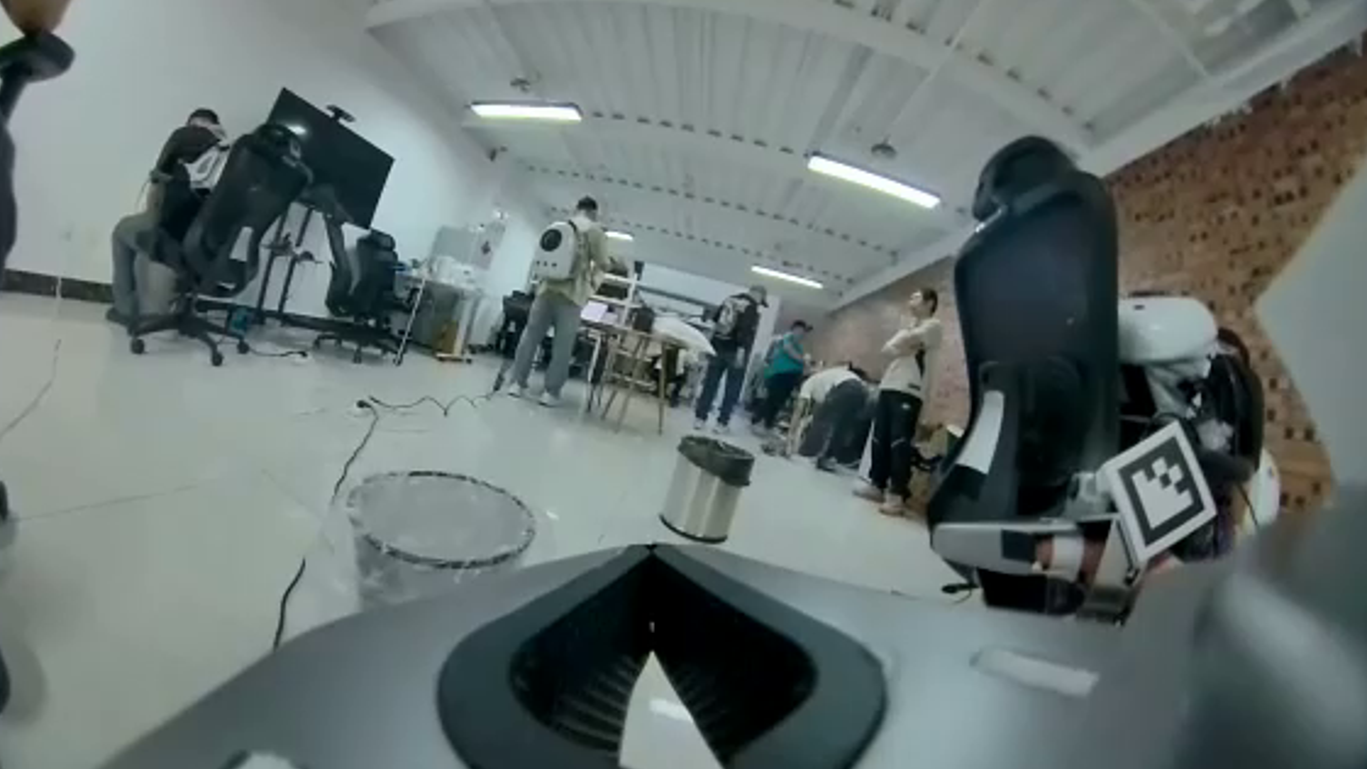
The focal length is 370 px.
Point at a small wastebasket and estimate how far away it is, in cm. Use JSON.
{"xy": [711, 472], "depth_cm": 113.0}
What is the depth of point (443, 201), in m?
3.85
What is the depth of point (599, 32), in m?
2.26
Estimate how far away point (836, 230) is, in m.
4.39
